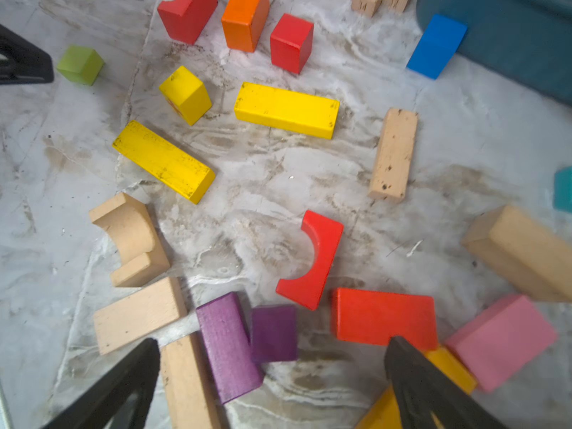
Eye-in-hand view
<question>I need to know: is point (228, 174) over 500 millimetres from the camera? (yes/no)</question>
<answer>no</answer>
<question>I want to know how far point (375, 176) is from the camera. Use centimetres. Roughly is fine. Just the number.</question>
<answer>19</answer>
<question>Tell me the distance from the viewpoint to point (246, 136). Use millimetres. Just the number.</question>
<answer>221</answer>
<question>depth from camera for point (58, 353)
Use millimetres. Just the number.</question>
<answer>173</answer>
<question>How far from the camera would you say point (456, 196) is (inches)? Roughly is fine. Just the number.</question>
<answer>8</answer>
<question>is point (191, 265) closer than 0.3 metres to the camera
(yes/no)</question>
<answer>yes</answer>
